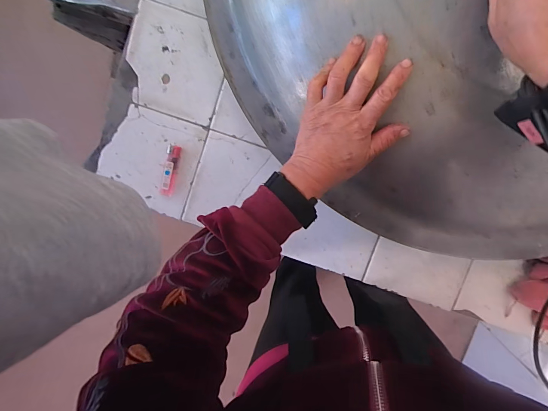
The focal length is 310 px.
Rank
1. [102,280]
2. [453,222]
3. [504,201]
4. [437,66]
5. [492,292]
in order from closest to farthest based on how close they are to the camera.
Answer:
1. [102,280]
2. [437,66]
3. [504,201]
4. [453,222]
5. [492,292]

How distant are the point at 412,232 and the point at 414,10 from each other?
263 millimetres

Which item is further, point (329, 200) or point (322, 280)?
point (322, 280)

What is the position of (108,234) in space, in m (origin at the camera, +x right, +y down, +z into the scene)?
(-0.055, 0.009, 0.113)

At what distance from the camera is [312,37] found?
0.322m

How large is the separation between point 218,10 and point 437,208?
0.368m

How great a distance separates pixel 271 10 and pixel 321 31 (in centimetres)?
6.7

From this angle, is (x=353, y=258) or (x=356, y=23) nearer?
(x=356, y=23)

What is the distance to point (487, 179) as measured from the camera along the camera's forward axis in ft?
1.077

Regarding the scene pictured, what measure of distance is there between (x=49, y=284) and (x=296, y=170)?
0.247 metres

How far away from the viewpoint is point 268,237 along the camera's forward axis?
0.304 m

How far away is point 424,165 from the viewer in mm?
333

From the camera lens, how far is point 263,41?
35.9cm

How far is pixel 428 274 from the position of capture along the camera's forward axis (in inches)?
19.08

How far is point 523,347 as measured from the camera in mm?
925

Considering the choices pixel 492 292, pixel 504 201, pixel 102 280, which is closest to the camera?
pixel 102 280

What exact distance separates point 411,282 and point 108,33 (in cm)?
85.1

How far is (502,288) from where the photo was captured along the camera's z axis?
1.565ft

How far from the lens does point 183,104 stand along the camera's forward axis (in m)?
0.481

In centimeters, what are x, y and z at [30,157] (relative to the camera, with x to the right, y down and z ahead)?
(-8.8, -1.8, 12.3)

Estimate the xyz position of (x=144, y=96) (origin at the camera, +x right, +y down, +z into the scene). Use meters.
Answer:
(-0.194, -0.168, 0.488)

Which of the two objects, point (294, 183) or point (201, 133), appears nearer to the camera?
point (294, 183)

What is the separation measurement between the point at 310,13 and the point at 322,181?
0.177 m
